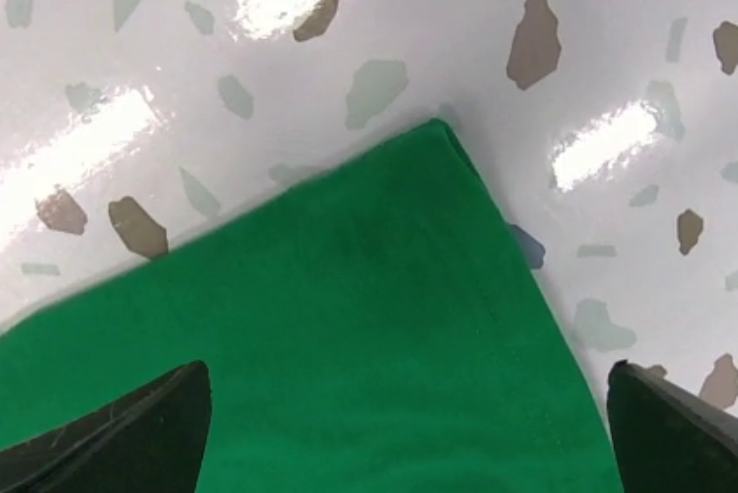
Point to the cloth, then give the depth in millimetres. Don't guess: give absent if it isn't shown. -> (409,395), 211 millimeters
